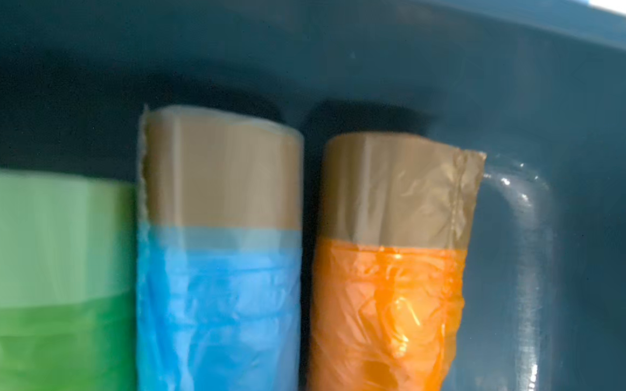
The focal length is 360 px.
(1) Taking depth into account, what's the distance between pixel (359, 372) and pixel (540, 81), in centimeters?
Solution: roughly 8.5 cm
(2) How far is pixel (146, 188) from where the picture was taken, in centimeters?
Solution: Close to 8.9 cm.
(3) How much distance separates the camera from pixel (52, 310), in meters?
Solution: Looks like 0.083 m.
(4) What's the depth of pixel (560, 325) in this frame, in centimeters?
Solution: I'd say 14.1 cm.
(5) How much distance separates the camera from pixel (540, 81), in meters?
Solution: Depth: 0.088 m.
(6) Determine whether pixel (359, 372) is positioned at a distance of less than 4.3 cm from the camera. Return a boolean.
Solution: False
